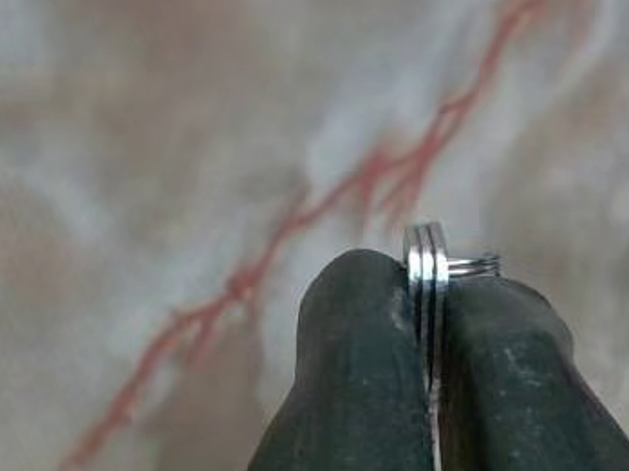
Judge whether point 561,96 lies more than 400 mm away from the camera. No.
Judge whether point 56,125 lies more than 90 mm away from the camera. Yes.
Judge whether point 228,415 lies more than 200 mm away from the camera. No.
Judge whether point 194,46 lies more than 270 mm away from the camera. No.
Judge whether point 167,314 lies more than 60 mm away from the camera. Yes.
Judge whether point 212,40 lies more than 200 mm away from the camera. No.
